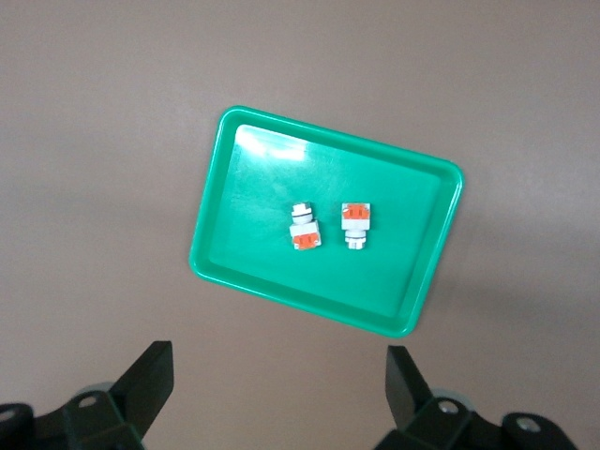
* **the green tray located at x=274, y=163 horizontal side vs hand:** left
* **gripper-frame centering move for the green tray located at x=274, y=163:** 31 millimeters to the left / 124 millimeters up
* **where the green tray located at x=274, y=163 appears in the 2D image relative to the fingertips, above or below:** above
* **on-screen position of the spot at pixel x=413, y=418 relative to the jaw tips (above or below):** below
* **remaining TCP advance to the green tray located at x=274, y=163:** 368 millimeters
